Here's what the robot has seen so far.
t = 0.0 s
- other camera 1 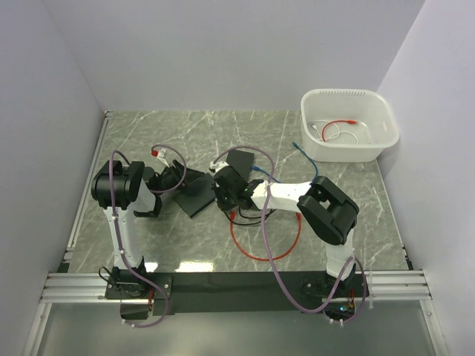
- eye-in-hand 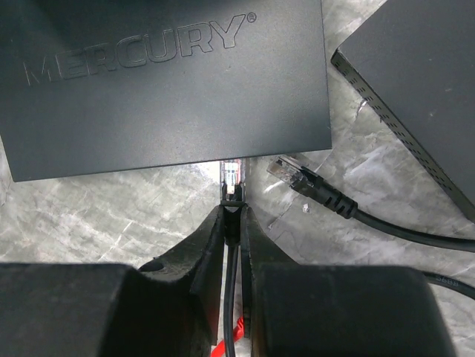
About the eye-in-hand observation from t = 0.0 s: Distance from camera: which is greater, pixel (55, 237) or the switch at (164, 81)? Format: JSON {"value": "pixel (55, 237)"}
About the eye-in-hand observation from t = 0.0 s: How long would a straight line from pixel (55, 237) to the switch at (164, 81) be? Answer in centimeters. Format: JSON {"value_cm": 13.0}
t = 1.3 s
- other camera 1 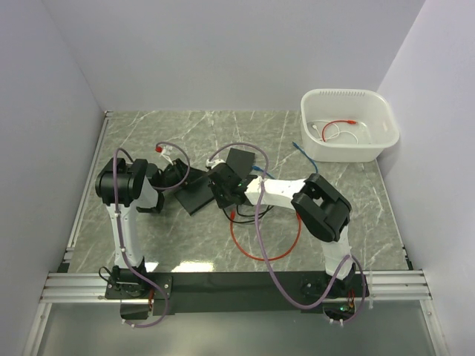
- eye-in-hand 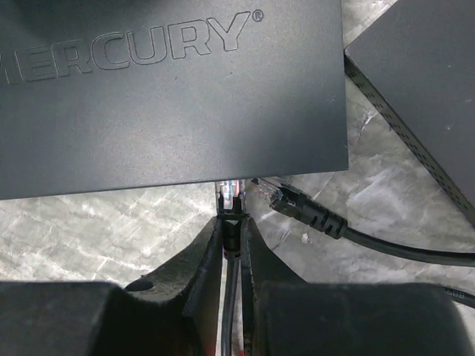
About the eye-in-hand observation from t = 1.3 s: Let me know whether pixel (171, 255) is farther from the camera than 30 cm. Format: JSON {"value": false}
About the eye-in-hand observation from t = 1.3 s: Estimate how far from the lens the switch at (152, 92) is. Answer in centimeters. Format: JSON {"value_cm": 12.0}
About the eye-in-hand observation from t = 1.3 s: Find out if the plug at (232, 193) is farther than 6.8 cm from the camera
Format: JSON {"value": true}
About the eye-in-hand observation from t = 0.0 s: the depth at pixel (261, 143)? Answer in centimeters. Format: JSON {"value_cm": 12.0}
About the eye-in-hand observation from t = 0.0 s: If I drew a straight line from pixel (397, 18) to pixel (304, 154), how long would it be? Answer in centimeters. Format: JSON {"value_cm": 6.5}
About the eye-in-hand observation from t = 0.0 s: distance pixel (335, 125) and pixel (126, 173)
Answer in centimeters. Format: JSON {"value_cm": 11.4}
